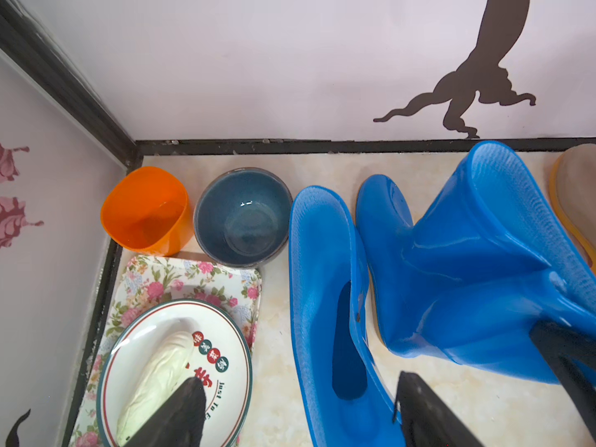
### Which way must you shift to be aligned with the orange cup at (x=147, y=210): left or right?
left

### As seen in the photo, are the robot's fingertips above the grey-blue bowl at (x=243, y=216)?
no

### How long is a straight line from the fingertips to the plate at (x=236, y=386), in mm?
305

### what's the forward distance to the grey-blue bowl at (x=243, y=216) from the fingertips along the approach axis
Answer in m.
0.334

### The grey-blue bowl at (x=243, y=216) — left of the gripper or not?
yes

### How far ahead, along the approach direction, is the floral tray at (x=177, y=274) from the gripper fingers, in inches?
11.2

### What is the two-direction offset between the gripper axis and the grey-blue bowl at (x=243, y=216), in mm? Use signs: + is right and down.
(-82, 78)

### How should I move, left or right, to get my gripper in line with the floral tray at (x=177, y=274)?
left

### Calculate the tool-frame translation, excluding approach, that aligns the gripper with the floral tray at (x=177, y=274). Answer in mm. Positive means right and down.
(-180, 146)

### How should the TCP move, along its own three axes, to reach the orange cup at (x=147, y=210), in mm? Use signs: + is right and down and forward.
(-232, 71, 337)

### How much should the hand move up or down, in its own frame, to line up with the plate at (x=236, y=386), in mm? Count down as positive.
236

